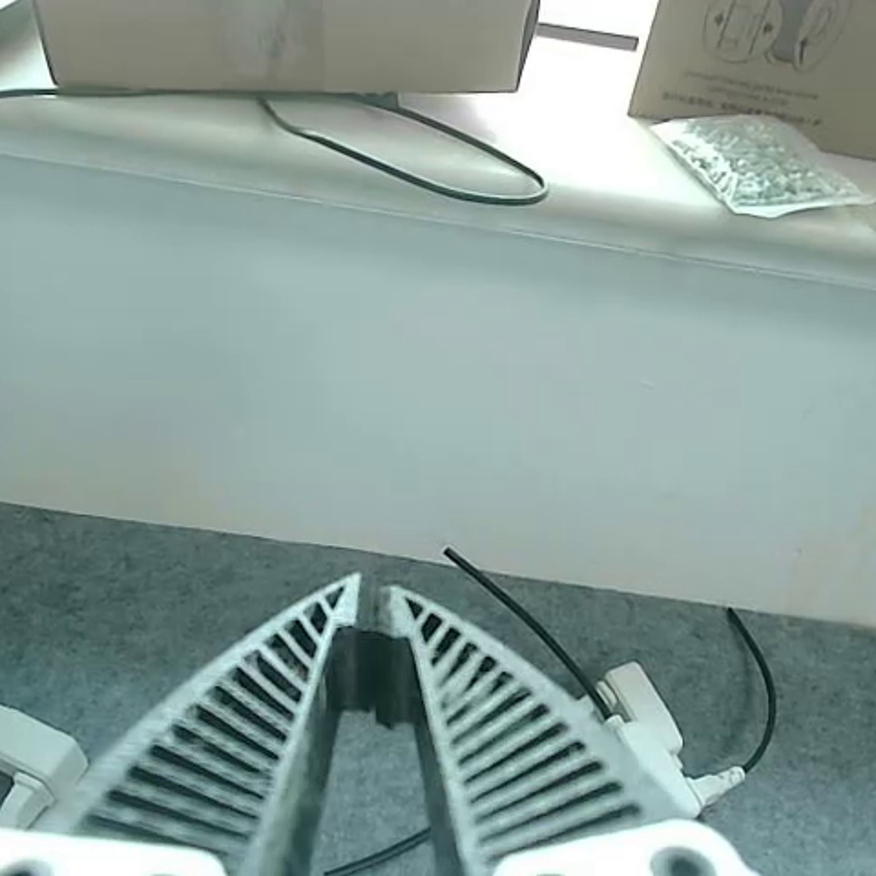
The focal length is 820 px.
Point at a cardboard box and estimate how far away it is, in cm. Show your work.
Position in the image: (125, 44)
Endpoints: (44, 46), (528, 46)
Span in pixels = 528 - 44 = 484 px
Actual span ≈ 17.9 cm
Depth = focal length × actual span / span in pixels = 820 × 17.9 / 484 = 30.3 cm
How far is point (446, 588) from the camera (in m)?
0.496
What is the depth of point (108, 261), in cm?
38.2
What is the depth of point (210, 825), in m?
0.081
